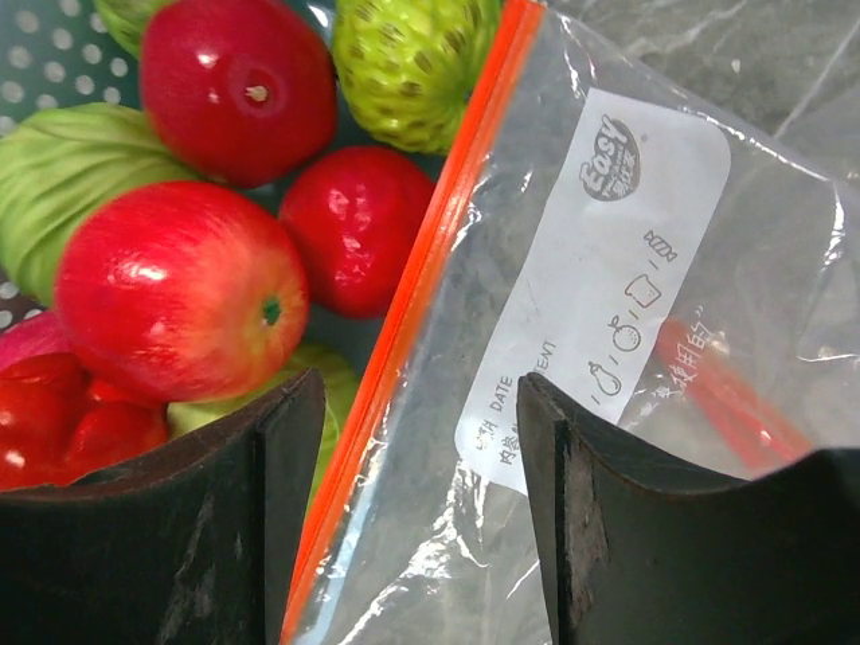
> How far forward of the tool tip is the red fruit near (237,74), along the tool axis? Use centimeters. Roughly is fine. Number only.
10
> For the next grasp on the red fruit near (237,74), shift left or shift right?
left
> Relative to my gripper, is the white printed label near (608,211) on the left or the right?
right
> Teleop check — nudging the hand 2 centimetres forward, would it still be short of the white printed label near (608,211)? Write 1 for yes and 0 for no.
1
